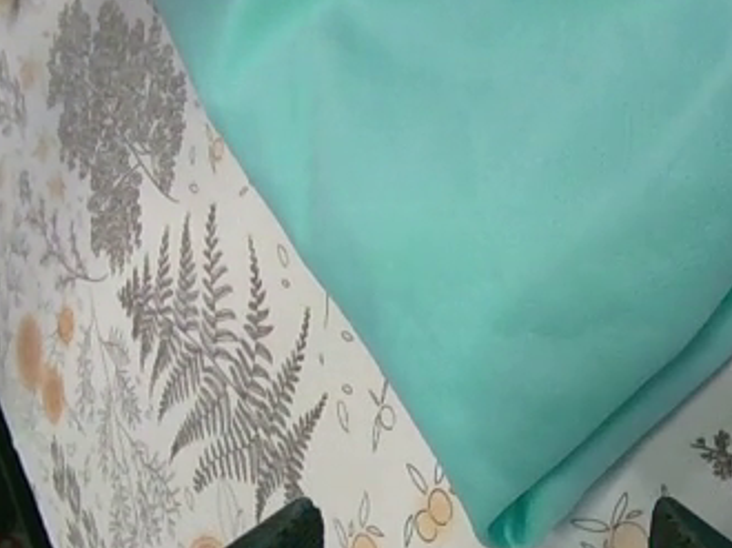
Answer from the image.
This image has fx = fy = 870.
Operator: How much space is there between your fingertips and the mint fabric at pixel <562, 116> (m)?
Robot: That's about 0.078 meters.
